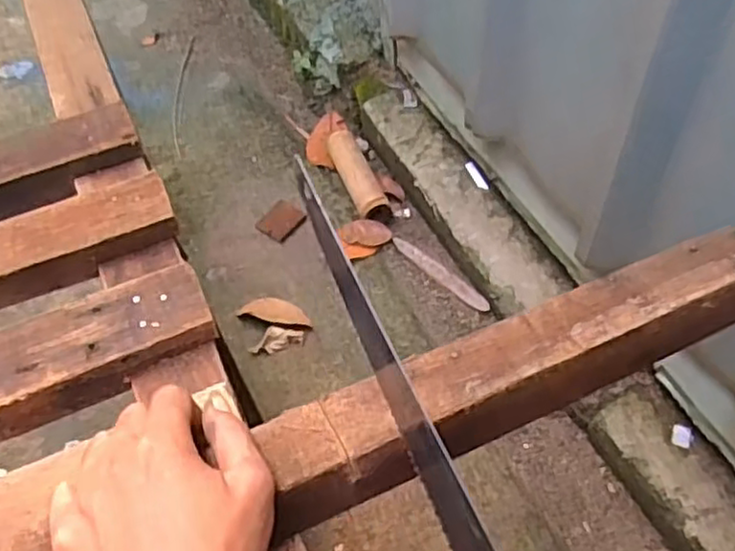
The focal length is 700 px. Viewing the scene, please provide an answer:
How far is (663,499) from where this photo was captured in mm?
759

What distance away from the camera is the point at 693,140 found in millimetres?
613

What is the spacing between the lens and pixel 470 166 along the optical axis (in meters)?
1.053

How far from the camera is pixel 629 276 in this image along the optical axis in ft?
1.384

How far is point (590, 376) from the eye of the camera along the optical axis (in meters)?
0.410

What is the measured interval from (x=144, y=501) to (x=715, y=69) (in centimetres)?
52.1

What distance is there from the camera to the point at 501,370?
382mm

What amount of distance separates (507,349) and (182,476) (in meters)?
0.186

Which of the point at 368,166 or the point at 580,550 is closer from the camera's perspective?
the point at 580,550

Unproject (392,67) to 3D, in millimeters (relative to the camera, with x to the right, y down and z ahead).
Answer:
(43, -353, 1183)

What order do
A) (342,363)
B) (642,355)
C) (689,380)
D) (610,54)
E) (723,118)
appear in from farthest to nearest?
(342,363), (689,380), (610,54), (723,118), (642,355)

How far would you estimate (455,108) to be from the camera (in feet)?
3.429

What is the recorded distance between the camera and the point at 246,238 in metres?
1.085

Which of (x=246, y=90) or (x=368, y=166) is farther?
(x=246, y=90)

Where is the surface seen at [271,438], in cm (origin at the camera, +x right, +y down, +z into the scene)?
(-5.0, 8.5, 36.6)

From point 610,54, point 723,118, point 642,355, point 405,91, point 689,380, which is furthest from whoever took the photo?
point 405,91

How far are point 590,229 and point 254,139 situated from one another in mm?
664

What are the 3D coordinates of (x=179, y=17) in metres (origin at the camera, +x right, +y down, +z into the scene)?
(-0.403, -0.553, 1.498)

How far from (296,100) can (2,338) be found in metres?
0.948

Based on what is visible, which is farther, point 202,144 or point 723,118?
point 202,144

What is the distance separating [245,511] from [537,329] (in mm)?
190

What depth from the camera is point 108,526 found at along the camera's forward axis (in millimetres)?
309

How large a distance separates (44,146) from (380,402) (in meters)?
0.386
